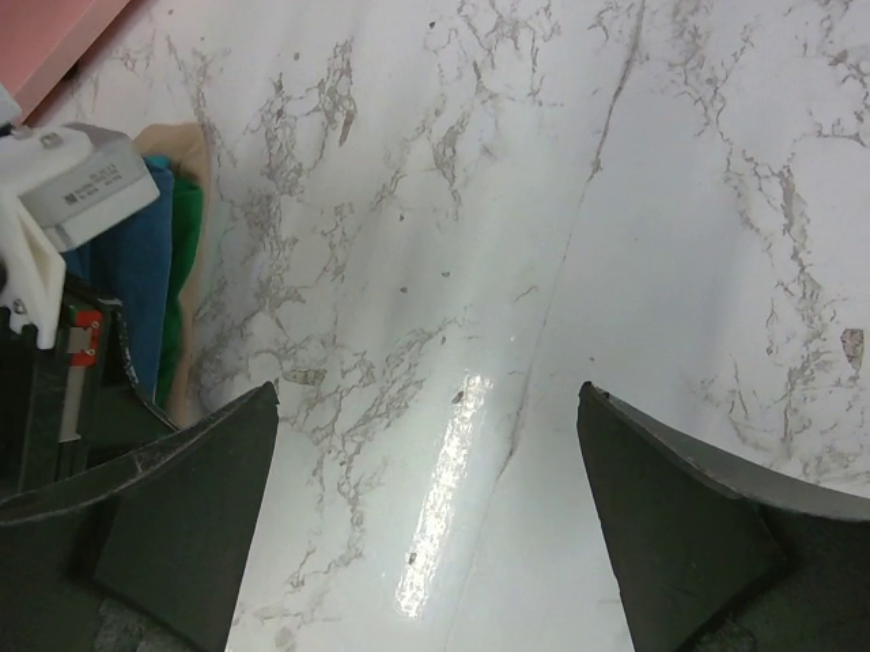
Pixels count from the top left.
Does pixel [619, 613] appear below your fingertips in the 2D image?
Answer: Yes
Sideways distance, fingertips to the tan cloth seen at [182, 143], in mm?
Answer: Left: 146mm
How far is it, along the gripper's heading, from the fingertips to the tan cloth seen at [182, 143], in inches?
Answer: 8.2in
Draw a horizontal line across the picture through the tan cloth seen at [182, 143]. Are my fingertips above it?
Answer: No
